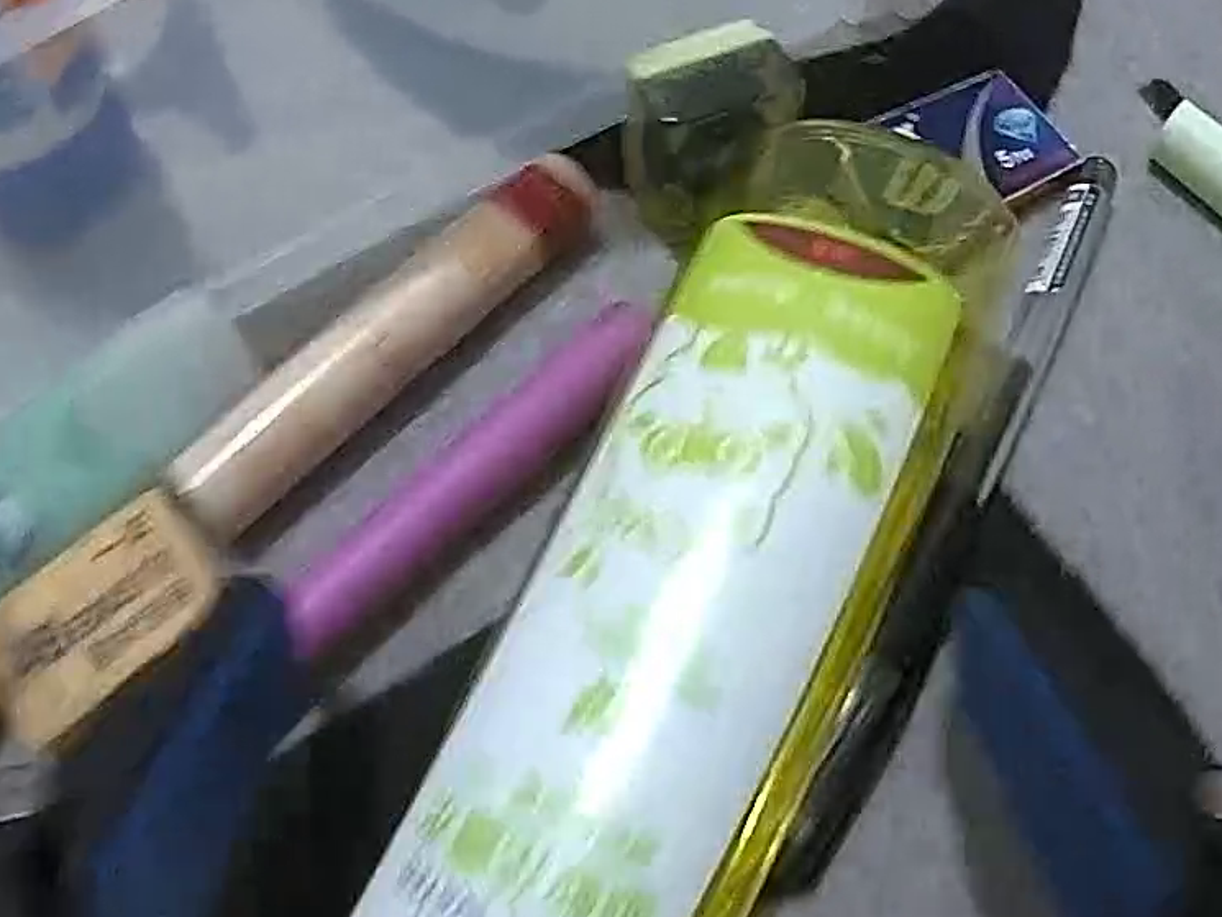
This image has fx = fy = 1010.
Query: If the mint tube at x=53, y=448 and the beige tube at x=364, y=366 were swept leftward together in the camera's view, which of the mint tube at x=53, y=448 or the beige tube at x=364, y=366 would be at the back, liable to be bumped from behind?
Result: The beige tube.
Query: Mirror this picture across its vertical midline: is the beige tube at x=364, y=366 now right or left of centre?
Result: Right.
